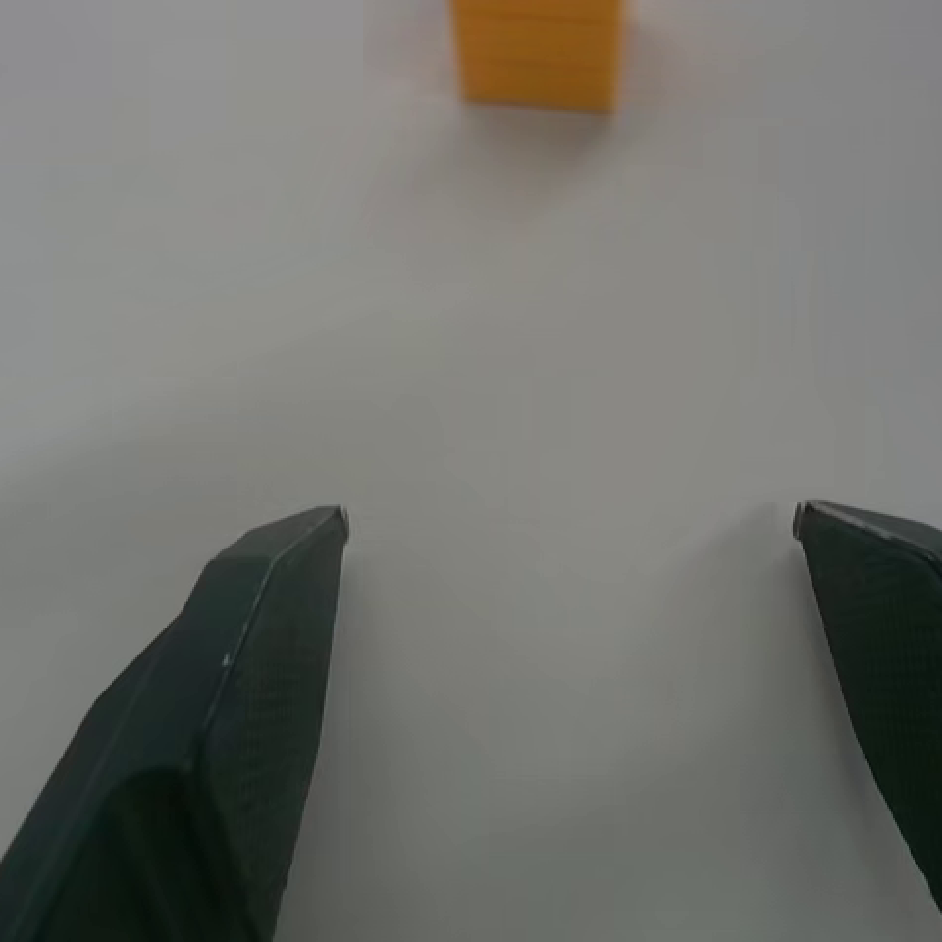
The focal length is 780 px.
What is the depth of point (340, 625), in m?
0.104
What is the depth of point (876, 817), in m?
0.087
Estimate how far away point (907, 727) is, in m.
0.074
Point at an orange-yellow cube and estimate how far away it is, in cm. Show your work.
Location: (536, 52)
Edges: (456, 57), (621, 57)
Apparent size = 621 - 456 = 165 px
Actual size ≈ 3.1 cm
Depth = focal length · actual size / apparent size = 780 · 3.1 / 165 = 14.7 cm
